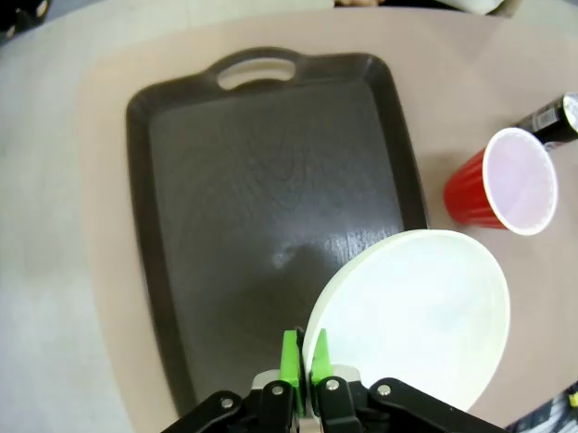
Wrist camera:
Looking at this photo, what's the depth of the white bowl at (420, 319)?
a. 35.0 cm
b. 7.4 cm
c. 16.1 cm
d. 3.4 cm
c
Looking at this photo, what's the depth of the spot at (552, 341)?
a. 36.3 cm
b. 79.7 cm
a
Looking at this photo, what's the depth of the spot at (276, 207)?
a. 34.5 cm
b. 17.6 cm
a
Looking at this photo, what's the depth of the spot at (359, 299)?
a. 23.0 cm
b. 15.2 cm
b
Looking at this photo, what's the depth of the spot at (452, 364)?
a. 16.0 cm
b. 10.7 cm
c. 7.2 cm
a
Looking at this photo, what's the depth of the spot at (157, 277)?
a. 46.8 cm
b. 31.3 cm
b
